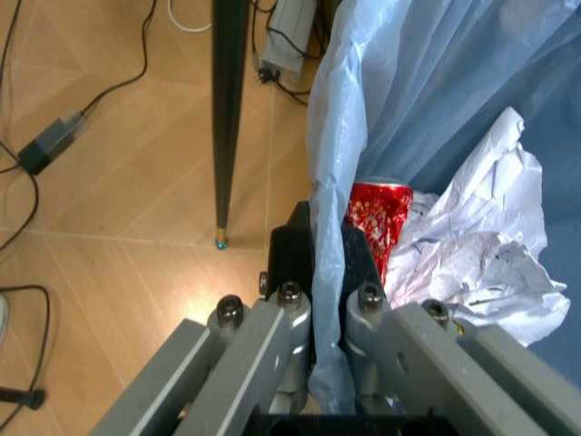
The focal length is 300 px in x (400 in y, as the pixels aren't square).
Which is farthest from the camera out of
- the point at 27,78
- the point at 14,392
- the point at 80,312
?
the point at 27,78

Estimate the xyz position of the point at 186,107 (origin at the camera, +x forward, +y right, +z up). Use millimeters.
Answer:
(901, -319, 254)

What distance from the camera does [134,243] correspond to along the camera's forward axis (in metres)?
0.779

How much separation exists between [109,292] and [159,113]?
0.412 m

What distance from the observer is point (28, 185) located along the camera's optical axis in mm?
784

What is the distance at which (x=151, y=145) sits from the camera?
2.808ft

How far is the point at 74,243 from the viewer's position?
760mm

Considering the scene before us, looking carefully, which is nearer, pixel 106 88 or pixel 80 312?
pixel 80 312

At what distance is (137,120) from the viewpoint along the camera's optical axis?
872mm

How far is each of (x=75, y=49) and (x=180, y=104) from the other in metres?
0.360

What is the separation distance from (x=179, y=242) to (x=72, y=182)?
0.325 metres

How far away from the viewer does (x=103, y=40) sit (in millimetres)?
930

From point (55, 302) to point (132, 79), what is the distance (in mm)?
523

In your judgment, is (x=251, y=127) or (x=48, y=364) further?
(x=251, y=127)

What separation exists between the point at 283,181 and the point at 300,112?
0.192 meters

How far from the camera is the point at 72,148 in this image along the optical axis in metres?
0.826

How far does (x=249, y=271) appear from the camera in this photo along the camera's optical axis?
792mm

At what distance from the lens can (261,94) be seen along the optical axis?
940 millimetres

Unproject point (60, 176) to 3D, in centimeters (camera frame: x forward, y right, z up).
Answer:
(80.1, -63.5, 8.5)

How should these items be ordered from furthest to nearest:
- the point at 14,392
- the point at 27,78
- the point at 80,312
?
the point at 27,78
the point at 80,312
the point at 14,392

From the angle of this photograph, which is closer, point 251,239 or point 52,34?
point 251,239

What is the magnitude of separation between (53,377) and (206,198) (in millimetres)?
478

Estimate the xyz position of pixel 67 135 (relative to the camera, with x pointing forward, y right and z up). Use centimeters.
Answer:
(81.2, -62.3, 17.1)
